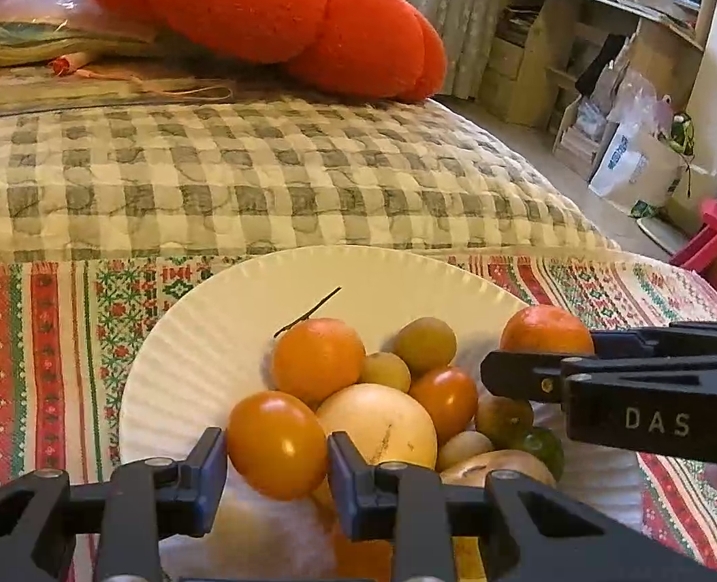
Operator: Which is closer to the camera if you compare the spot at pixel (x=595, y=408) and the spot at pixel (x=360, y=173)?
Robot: The spot at pixel (x=595, y=408)
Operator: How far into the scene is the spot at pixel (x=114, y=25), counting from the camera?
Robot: 36.8 cm
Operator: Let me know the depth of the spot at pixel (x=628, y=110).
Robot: 147.0 cm
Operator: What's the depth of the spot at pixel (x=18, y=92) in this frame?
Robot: 29.4 cm
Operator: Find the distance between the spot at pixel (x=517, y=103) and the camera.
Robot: 217.2 cm
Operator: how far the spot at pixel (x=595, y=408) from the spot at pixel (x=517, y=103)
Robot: 232.4 cm
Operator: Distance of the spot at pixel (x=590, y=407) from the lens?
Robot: 14.2 cm
